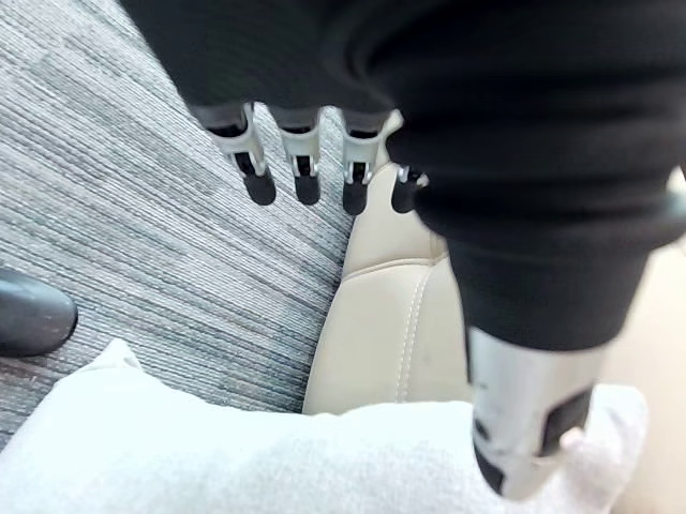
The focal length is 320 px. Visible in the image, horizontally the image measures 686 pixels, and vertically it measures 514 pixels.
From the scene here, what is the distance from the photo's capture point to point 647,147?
4.2cm

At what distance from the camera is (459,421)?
0.360 ft

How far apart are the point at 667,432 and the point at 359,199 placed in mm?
181

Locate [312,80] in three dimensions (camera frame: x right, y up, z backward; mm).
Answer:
(-8, 37, -65)

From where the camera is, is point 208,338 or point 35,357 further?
point 208,338

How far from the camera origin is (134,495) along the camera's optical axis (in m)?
0.11

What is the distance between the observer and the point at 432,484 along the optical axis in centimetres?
9.5

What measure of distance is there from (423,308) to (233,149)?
0.640ft

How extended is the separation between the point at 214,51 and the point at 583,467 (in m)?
0.16

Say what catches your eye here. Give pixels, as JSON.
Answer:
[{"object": "cushion", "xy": [215, 450]}]

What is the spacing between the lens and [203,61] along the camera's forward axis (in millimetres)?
64

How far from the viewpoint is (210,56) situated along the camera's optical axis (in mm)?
62

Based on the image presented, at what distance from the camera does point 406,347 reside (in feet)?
0.87

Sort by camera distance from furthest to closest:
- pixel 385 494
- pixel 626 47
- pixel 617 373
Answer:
pixel 617 373 > pixel 385 494 > pixel 626 47

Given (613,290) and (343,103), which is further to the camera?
(343,103)

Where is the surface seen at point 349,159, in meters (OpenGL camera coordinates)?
(-0.001, 0.050, -0.149)

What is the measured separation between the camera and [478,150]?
4.7 cm

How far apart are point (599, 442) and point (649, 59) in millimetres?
126
